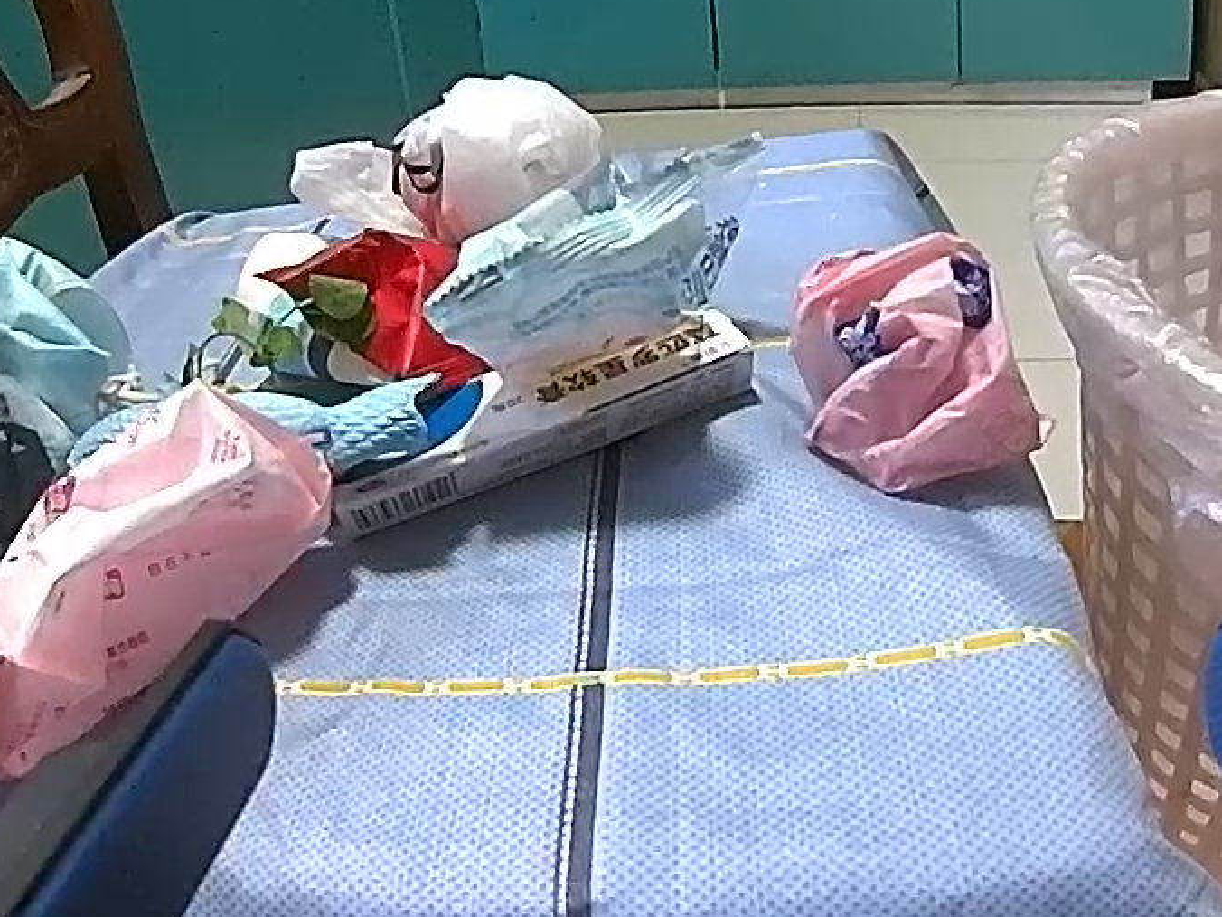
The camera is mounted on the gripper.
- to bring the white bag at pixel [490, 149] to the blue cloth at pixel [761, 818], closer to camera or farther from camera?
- Closer
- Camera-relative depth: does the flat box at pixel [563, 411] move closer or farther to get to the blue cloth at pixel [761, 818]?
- Closer
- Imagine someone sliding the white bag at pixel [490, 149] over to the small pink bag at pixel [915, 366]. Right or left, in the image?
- Right
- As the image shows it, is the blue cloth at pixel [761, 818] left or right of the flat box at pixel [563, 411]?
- Right
